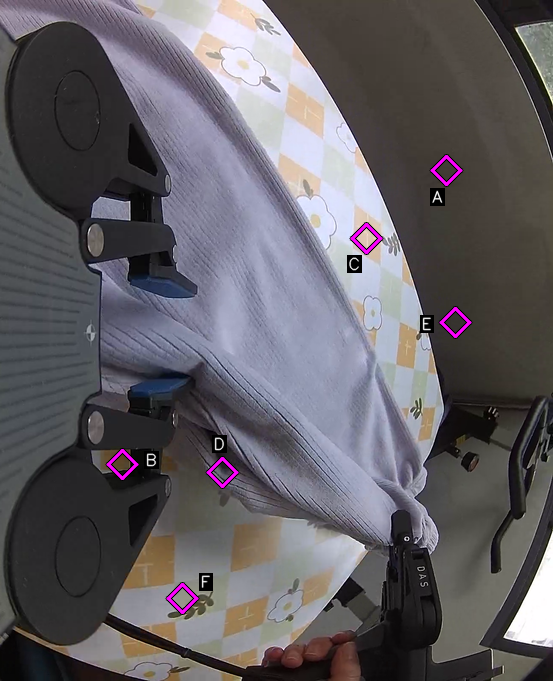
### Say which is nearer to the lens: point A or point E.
point A

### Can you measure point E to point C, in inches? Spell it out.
thirty-five inches

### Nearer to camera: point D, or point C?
point D

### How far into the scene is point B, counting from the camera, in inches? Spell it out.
seven inches

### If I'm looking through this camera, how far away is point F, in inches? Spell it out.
eight inches

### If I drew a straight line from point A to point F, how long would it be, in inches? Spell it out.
forty-two inches

